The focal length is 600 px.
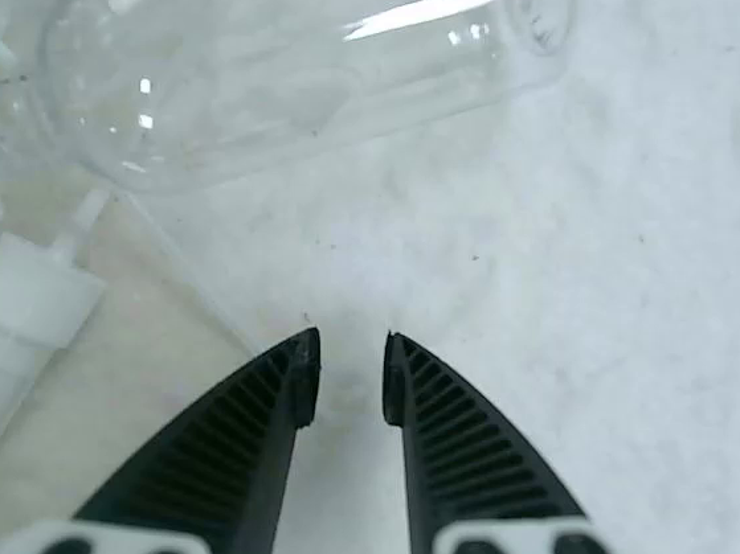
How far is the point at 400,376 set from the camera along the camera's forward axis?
12.0 cm

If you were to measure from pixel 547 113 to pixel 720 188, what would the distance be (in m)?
0.043

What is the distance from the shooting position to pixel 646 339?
13.8 centimetres

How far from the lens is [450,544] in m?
0.073

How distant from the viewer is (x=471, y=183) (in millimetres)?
140

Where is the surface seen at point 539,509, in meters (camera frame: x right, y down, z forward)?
(0.024, 0.032, 0.083)

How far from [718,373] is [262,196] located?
0.112 metres

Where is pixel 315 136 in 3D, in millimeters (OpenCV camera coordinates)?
(-13, -34, 146)

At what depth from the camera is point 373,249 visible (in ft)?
0.460

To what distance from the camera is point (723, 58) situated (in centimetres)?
14.0

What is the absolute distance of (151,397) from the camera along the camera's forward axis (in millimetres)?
140

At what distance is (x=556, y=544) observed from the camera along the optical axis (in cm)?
7.5

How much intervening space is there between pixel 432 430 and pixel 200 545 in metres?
0.044

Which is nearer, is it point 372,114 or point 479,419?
point 479,419

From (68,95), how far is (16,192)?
0.089ft

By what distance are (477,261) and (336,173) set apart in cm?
3.9

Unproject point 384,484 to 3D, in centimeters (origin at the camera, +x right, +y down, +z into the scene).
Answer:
(0.3, 4.8, 13.7)

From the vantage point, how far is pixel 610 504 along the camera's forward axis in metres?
0.134

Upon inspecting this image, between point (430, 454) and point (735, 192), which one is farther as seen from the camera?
point (735, 192)

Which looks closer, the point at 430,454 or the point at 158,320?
the point at 430,454
